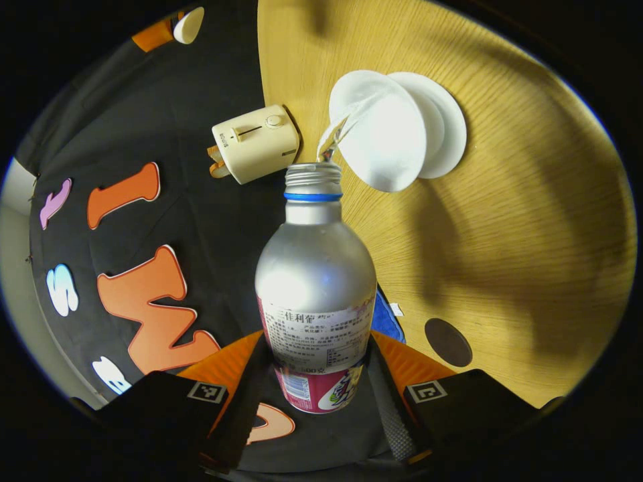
true distance pixel (x=299, y=193) to pixel (x=250, y=181) (mm):
421
depth reading for pixel (x=437, y=255) (mm):
204
foreground pick, pixel (x=394, y=244) vs pixel (x=299, y=193):
pixel (x=299, y=193)
